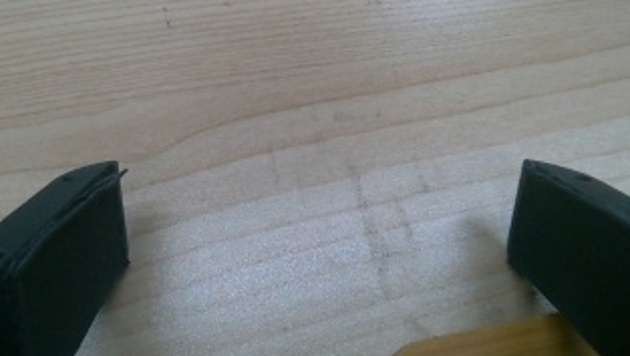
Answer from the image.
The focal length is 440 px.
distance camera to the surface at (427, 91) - 122 mm
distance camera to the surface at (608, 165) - 116 mm
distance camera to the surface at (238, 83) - 118 mm
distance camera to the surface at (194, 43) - 123 mm
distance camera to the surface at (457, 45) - 130 mm
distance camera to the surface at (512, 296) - 100 mm
